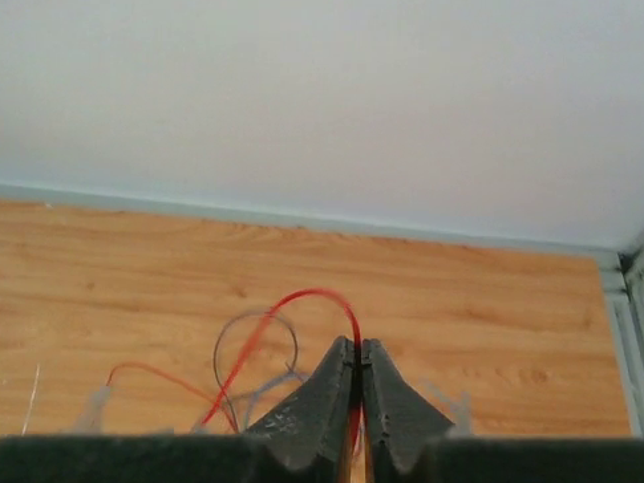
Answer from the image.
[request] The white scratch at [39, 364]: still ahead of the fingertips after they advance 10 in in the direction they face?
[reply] No.
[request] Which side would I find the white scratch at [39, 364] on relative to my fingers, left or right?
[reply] Left.
